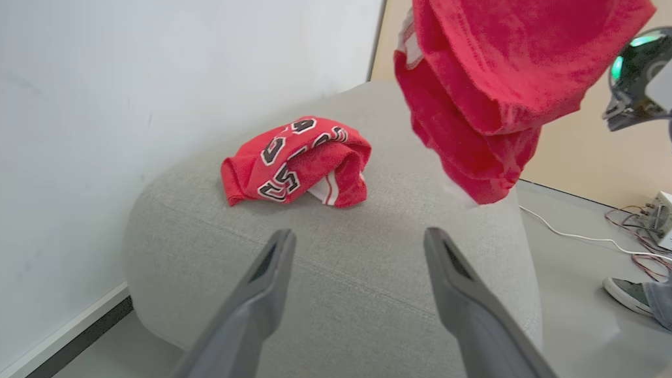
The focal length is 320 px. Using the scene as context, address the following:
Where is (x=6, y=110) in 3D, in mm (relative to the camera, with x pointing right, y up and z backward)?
(-367, 89, -360)

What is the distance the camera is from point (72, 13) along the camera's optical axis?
1.294 feet

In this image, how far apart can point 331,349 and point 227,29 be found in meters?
0.607

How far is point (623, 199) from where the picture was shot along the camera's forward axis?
1400mm

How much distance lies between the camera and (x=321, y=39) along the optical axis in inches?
40.12

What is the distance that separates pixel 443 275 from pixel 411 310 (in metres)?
0.270

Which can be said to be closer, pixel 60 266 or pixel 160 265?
pixel 160 265

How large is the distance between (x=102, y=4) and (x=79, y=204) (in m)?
0.275

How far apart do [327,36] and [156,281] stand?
0.899 m

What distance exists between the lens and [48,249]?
0.443 m

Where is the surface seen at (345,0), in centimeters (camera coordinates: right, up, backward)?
(3.2, 62.2, -108.8)

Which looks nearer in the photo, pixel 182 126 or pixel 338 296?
pixel 338 296

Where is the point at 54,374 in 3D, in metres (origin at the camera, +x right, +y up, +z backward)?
(-0.457, -0.299, -0.491)

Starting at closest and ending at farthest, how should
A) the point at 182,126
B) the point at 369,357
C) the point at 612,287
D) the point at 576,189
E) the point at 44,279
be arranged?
the point at 369,357
the point at 44,279
the point at 182,126
the point at 612,287
the point at 576,189

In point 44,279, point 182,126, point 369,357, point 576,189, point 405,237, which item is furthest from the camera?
point 576,189

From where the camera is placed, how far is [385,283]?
0.339m

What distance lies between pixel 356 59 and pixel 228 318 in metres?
1.428

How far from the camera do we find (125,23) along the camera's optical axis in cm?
46.1

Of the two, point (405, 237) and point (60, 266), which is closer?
point (405, 237)

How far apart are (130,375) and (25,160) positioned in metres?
0.368

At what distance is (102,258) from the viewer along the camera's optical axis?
0.531 m

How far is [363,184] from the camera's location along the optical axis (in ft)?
1.348

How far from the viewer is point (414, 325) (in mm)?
320
